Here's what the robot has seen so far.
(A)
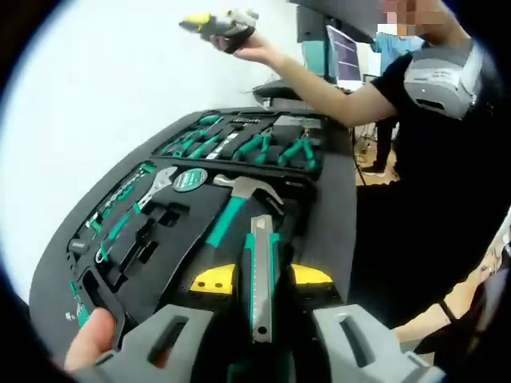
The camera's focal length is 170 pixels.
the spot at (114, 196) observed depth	23 cm
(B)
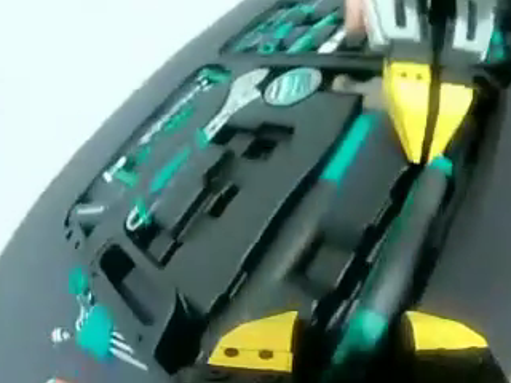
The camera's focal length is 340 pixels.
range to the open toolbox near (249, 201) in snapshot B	22 cm
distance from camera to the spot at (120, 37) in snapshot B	58 cm
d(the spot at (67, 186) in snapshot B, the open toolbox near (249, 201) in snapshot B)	41 cm
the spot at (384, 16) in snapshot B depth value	15 cm
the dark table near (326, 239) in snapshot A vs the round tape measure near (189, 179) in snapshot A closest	the dark table
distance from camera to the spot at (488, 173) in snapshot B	15 cm
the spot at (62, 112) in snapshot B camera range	56 cm
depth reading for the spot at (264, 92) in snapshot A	122 cm
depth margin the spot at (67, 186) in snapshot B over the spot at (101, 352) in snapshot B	25 cm
